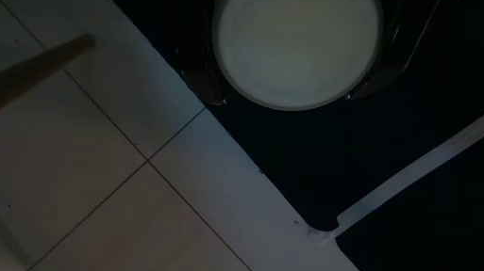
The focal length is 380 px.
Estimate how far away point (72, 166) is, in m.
0.896
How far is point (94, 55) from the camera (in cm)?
82.3
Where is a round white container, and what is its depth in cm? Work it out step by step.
Position in the image: (296, 30)
Opposite edges: (212, 16), (382, 16)
Apparent size = 382 - 212 = 170 px
Physical size ≈ 3.3 cm
Distance from the camera = focal length * physical size / apparent size = 380 * 3.3 / 170 = 7.4 cm
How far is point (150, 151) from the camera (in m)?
0.854
